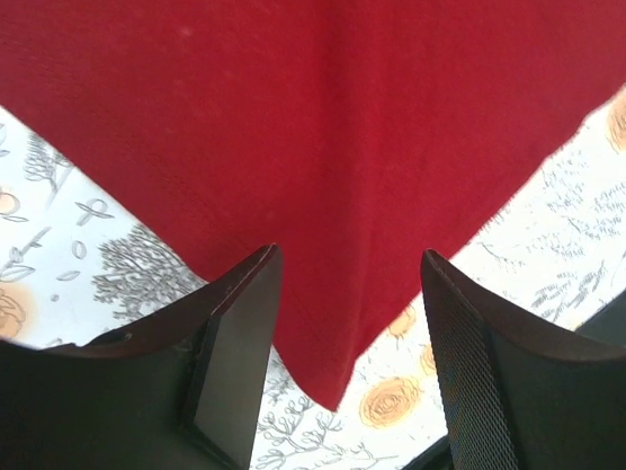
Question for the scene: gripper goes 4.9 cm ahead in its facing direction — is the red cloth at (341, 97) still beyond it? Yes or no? Yes
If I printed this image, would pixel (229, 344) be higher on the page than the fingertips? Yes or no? No
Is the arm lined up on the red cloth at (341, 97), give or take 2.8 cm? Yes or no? Yes
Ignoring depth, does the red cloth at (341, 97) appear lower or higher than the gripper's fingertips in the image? Higher
